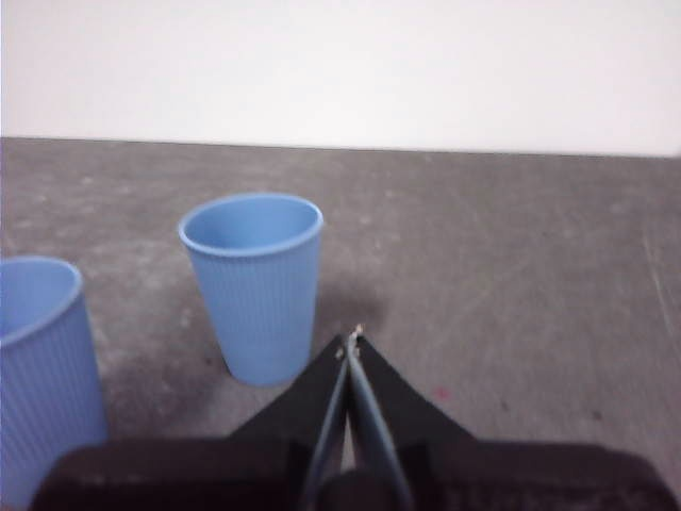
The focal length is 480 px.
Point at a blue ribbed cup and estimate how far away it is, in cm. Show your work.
Position in the image: (259, 329)
Endpoints: (206, 306), (317, 266)
Size in pixels = √((317 - 206)² + (306 - 266)²) = 118 px
Real size ≈ 6.9 cm
Distance = focal length · real size / size in pixels = 480 · 6.9 / 118 = 28.1 cm
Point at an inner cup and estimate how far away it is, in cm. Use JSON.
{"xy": [251, 224], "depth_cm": 32.1}
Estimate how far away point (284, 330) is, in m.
0.289
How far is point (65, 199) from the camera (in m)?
0.604
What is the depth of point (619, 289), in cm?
39.3
